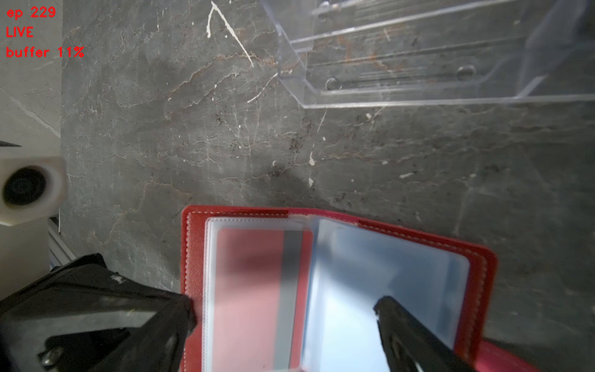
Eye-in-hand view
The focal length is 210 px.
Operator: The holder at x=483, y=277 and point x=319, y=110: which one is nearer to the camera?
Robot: The holder at x=483, y=277.
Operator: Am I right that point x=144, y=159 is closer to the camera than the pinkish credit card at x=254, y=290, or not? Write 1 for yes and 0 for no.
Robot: 0
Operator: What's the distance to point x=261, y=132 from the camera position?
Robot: Around 15.1 cm.
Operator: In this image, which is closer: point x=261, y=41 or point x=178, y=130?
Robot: Point x=261, y=41.
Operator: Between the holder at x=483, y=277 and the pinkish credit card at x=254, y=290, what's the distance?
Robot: Around 10.5 cm.
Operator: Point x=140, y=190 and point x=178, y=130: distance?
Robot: Around 9.2 cm.
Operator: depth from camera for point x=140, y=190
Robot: Around 23.6 cm.
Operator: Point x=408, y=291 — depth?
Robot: Around 10.0 cm.
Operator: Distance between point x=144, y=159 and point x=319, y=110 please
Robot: Around 20.3 cm.
